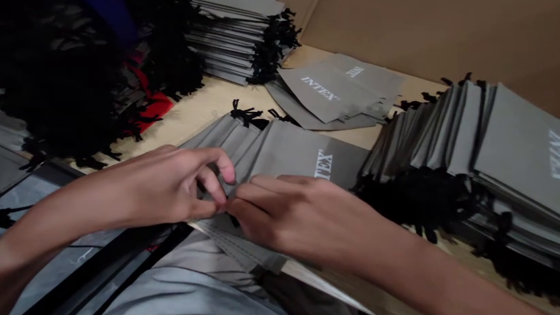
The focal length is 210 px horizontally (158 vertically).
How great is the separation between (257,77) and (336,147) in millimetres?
208

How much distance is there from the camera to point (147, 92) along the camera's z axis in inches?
9.84

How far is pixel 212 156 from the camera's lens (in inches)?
7.42

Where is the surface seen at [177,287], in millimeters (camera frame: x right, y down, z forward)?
(-151, 253, 310)

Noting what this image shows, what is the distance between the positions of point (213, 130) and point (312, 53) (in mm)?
412

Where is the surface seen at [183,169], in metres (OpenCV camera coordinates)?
(-0.075, 0.013, 0.157)

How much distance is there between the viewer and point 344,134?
372mm

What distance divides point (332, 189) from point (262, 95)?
0.919 ft

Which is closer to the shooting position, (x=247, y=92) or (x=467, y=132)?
(x=467, y=132)

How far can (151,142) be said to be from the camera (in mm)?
262

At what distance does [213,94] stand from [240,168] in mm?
201

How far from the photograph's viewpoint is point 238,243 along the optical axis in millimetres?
224

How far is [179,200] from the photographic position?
0.16 meters

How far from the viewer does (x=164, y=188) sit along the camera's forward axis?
0.482ft

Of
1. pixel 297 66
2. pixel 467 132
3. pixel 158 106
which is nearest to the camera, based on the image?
pixel 467 132

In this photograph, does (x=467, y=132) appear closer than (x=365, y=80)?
Yes

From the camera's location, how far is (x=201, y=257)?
1.169 feet

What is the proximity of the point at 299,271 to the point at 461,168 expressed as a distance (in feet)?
0.62

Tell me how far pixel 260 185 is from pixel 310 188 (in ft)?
0.14

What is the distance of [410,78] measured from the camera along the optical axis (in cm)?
53.7

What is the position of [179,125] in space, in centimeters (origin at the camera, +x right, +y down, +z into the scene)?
(-15.0, -6.4, 29.3)

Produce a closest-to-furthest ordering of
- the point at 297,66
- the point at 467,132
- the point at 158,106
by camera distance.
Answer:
the point at 467,132 < the point at 158,106 < the point at 297,66
